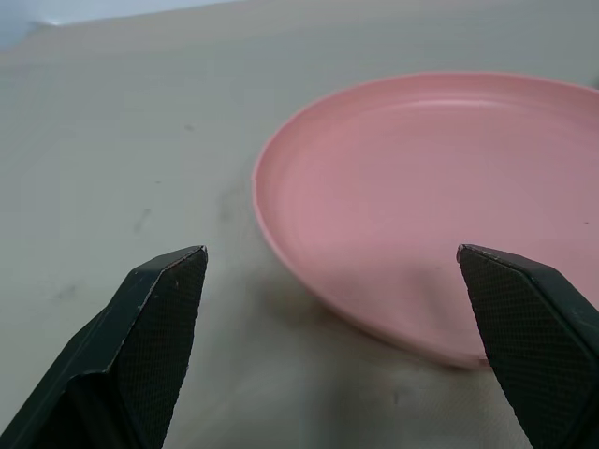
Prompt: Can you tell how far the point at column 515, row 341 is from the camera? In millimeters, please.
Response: Around 76 mm

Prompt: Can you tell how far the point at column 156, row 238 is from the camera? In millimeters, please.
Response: Around 176 mm

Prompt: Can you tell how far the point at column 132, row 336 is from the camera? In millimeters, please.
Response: Around 63 mm

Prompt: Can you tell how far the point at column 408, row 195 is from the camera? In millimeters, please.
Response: Around 178 mm

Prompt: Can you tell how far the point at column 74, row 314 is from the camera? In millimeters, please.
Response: Around 148 mm

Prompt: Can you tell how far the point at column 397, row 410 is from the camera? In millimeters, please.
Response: Around 110 mm

